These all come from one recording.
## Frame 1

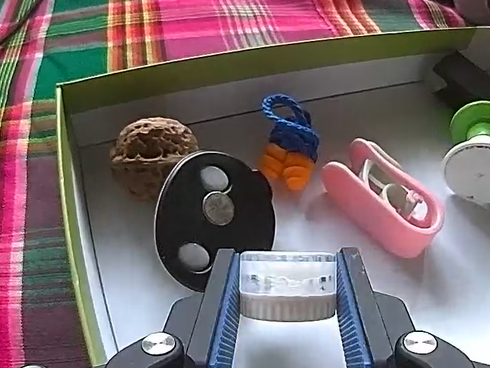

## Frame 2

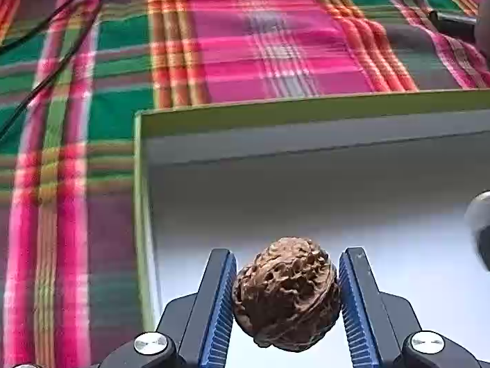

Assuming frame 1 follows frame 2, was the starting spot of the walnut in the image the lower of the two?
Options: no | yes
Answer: yes
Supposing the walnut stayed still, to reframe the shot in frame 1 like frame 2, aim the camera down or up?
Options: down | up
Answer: up
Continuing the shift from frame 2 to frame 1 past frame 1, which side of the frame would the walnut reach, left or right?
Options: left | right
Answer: left
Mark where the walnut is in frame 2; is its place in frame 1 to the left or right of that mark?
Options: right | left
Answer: left
